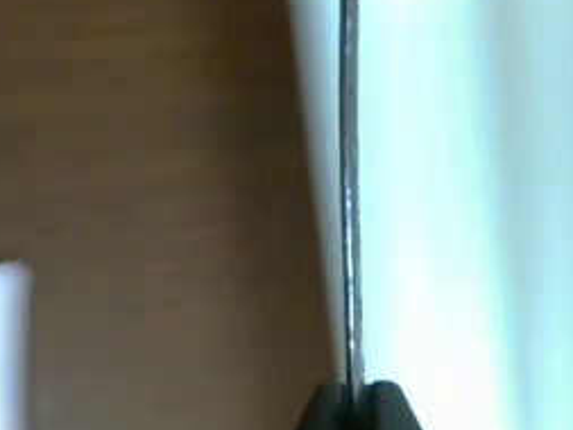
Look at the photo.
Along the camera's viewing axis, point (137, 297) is 276 mm out.
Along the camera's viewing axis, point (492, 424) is 293 mm out.
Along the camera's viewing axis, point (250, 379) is 286 mm out.
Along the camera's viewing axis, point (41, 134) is 259 mm out.
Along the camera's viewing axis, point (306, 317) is 280 mm out.
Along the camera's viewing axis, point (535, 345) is 284 mm out.
